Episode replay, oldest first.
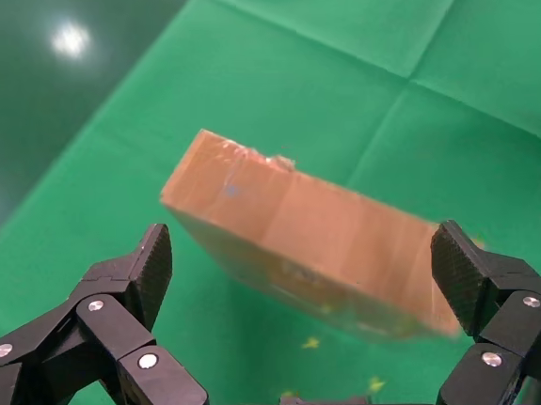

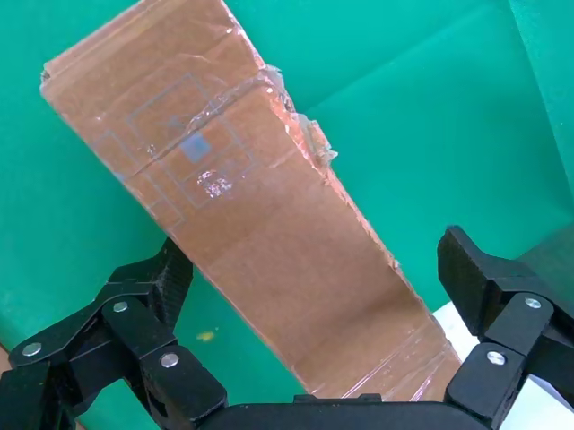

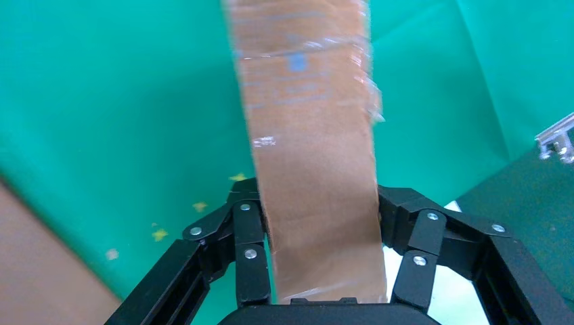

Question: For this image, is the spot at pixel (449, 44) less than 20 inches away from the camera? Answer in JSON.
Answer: {"answer": true}

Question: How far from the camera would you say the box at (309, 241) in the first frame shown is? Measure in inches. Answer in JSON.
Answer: {"answer_in": 9.0}

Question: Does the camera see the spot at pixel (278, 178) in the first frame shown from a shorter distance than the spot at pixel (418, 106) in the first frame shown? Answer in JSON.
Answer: {"answer": true}

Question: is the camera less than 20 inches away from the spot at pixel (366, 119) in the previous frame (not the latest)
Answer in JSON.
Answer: {"answer": true}

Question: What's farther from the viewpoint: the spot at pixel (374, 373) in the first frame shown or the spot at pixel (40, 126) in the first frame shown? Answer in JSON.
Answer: {"answer": "spot at pixel (40, 126) in the first frame shown"}

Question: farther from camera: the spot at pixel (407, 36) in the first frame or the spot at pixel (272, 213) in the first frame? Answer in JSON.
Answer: {"answer": "spot at pixel (407, 36) in the first frame"}

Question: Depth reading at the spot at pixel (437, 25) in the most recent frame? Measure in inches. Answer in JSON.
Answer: {"answer_in": 14.4}

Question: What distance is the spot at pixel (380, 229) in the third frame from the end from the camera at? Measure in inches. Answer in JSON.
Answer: {"answer_in": 9.0}

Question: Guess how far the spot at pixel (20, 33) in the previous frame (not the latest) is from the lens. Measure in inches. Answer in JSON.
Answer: {"answer_in": 10.9}

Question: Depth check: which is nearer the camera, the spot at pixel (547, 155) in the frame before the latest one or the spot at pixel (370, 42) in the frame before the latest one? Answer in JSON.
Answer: {"answer": "spot at pixel (370, 42) in the frame before the latest one"}

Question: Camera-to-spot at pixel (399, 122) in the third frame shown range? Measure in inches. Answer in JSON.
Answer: {"answer_in": 15.4}

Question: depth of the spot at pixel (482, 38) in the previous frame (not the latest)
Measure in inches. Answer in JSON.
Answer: {"answer_in": 14.3}

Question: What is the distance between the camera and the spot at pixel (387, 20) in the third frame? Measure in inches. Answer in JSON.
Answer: {"answer_in": 13.9}

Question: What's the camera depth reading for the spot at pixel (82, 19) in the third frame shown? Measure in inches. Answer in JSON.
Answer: {"answer_in": 11.1}

